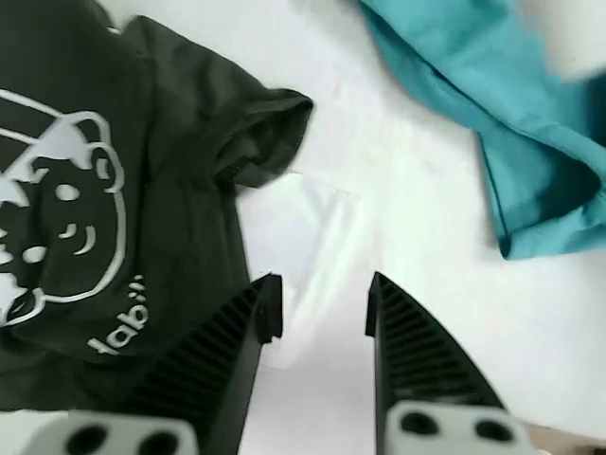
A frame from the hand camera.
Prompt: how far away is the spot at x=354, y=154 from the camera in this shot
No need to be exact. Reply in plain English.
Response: The distance from the camera to the spot at x=354, y=154 is 214 mm.

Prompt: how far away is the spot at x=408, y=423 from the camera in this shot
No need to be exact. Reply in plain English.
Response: The distance from the camera to the spot at x=408, y=423 is 75 mm.

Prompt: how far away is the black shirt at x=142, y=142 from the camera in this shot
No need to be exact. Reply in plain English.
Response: The distance from the camera to the black shirt at x=142, y=142 is 207 mm.

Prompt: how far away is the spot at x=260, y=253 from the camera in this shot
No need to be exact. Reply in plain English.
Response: The distance from the camera to the spot at x=260, y=253 is 222 mm.

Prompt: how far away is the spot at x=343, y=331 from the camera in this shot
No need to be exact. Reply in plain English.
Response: The distance from the camera to the spot at x=343, y=331 is 224 mm.

